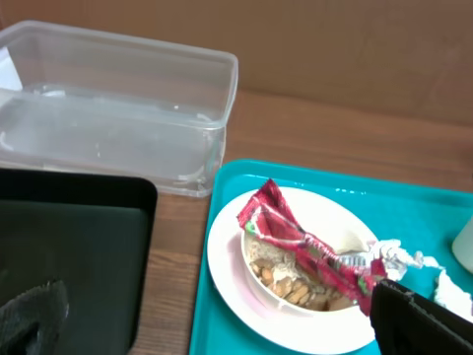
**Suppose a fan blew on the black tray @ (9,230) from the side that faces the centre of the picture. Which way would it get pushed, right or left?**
Left

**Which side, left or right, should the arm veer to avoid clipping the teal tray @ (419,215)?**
Left

